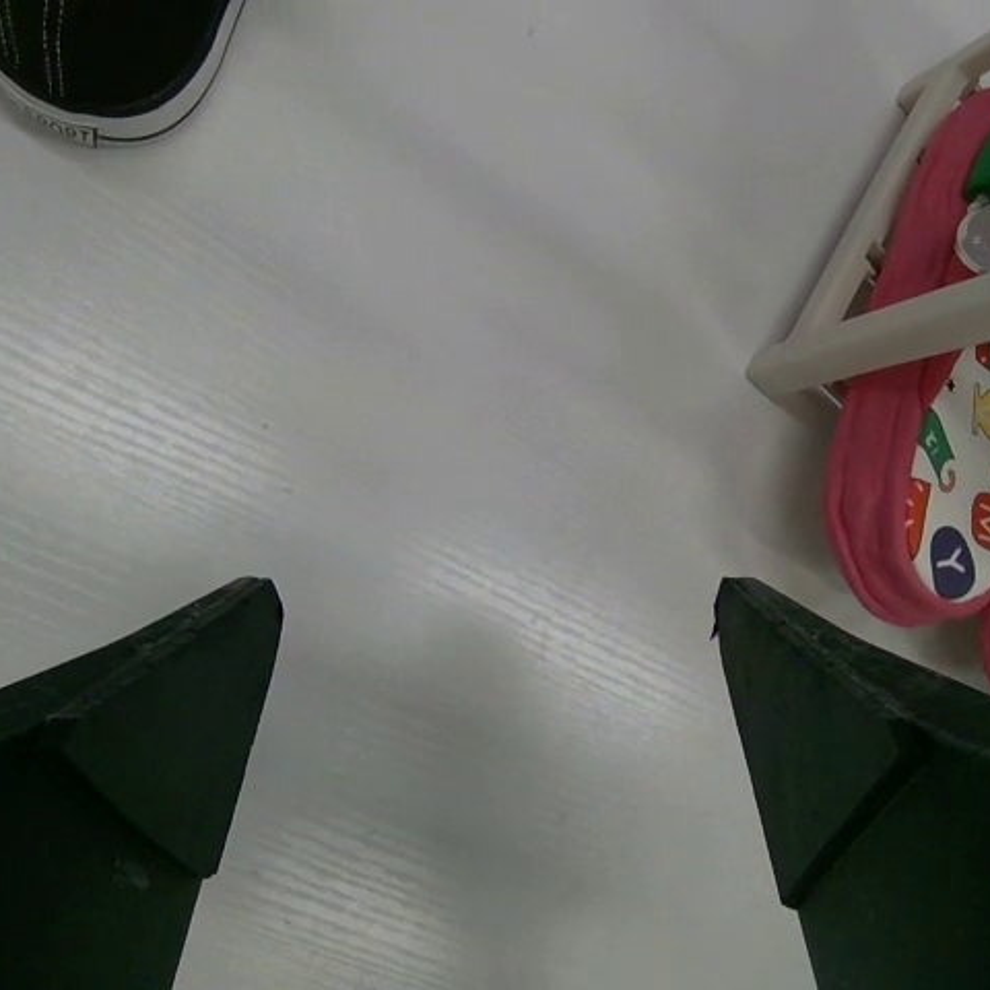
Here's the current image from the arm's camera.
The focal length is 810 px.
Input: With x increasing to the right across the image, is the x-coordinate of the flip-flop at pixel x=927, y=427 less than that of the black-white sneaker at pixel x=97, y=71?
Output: No.
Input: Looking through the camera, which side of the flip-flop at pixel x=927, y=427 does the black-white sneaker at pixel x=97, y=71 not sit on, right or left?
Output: Right.
